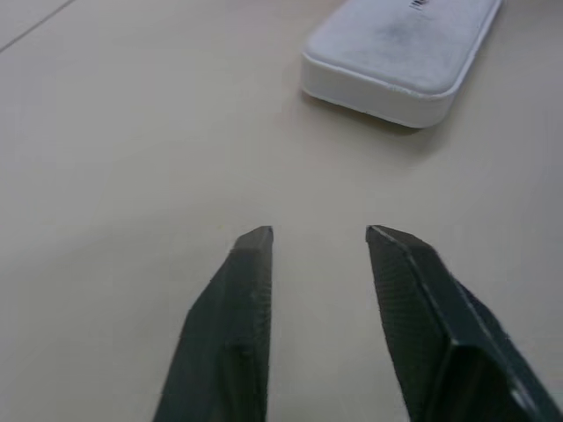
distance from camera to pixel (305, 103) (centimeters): 20
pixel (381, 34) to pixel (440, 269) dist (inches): 6
